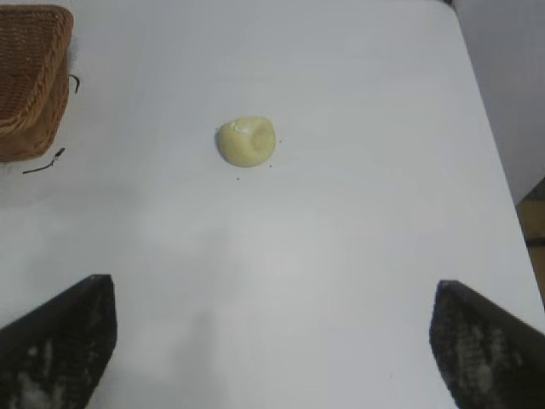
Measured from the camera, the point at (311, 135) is 47.7 centimetres away.
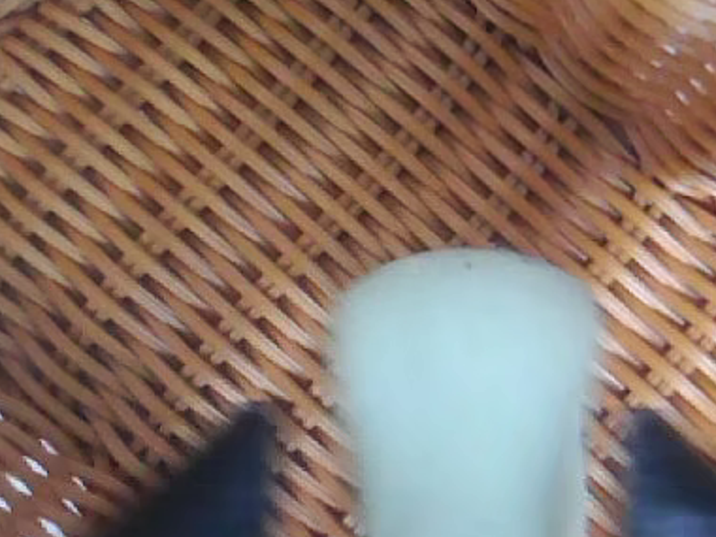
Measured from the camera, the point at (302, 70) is 18.2 centimetres away.
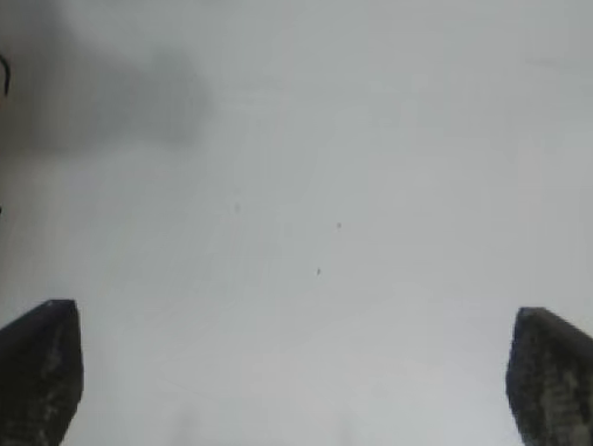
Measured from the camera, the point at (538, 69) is 42.0 centimetres away.
